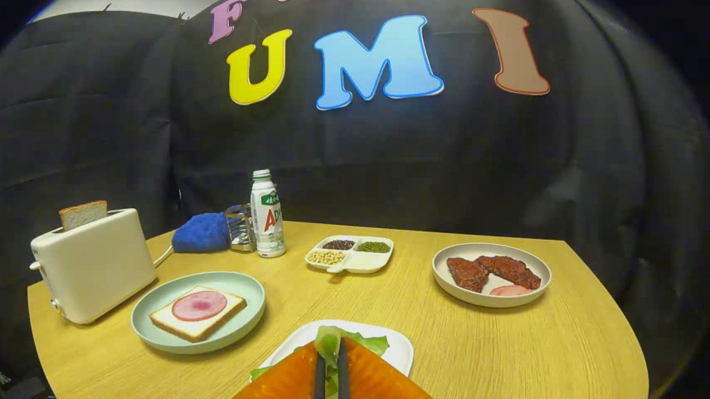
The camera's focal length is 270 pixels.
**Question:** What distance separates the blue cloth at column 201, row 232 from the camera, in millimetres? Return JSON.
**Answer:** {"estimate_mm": 572}

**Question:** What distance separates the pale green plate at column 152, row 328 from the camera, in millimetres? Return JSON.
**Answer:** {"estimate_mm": 249}

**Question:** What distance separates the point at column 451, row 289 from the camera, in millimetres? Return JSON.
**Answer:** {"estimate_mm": 354}

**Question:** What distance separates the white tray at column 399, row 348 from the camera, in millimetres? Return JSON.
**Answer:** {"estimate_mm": 253}

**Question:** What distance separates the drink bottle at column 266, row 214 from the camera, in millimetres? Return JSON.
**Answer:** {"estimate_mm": 532}

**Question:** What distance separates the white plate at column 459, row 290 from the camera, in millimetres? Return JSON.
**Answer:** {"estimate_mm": 342}

